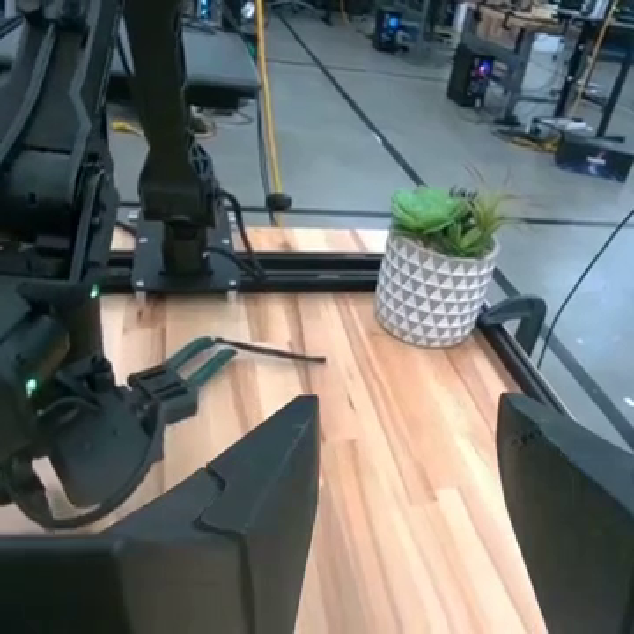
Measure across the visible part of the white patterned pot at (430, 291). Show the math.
Real size ≈ 12.8 cm
Opposite edges: (377, 287), (484, 297)
Size in the image = √((484 - 377)² + (297 - 287)²) = 107 px
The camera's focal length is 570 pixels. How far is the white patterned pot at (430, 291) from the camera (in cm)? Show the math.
Depth = focal length × real size / size in the image = 570 × 12.8 / 107 = 68.2 cm
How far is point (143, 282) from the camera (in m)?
0.68
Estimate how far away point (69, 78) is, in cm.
31.4
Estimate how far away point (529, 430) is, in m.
0.09
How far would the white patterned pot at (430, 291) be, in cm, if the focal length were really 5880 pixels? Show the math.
Depth = focal length × real size / size in the image = 5880 × 12.8 / 107 = 703.4 cm
